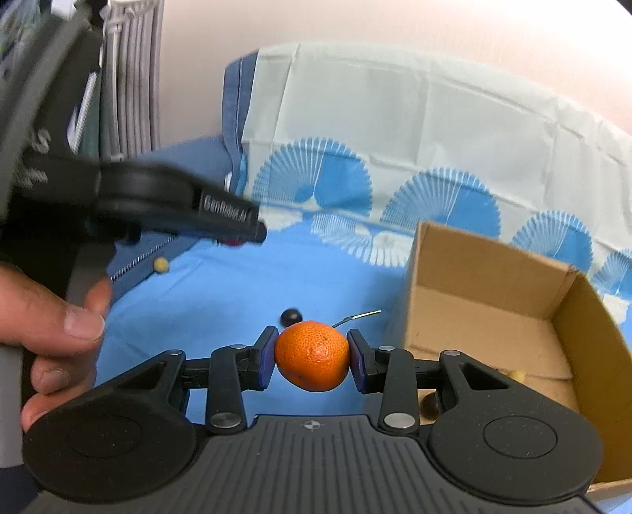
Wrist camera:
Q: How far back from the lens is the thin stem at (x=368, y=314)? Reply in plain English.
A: That's 16.6 inches.
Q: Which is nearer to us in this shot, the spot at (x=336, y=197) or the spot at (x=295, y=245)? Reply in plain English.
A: That's the spot at (x=295, y=245).
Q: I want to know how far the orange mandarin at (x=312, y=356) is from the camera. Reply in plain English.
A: 4.2 inches.
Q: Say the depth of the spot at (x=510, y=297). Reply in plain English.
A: Its depth is about 15.1 inches.
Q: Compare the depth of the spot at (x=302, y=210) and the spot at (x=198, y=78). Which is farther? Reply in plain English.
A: The spot at (x=198, y=78) is further away.
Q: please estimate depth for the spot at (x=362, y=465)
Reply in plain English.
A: The camera is 1.8 inches from the spot at (x=362, y=465).
